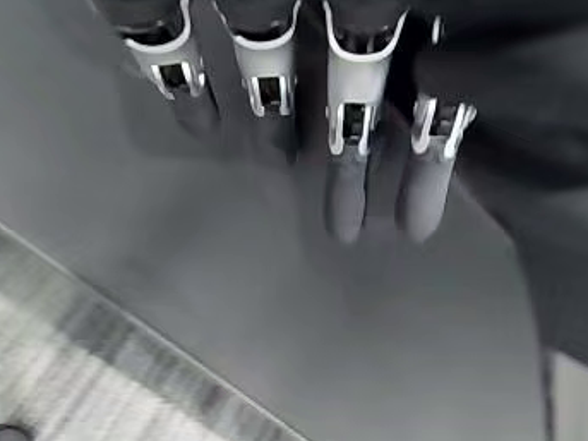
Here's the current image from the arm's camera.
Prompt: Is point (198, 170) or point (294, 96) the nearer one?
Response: point (294, 96)

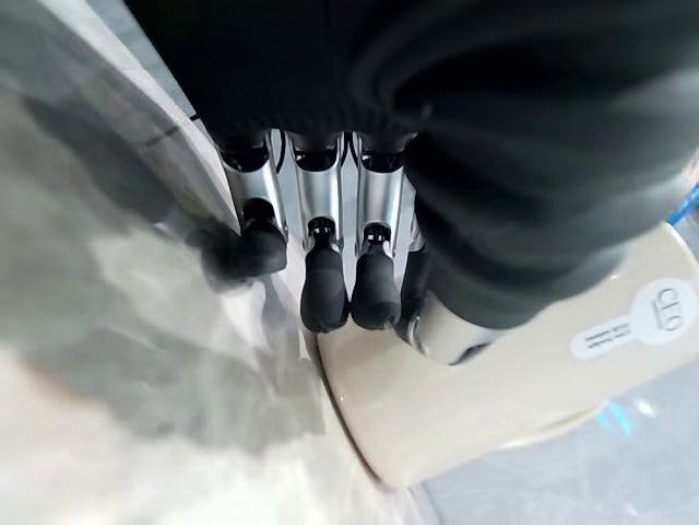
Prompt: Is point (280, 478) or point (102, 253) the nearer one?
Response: point (102, 253)

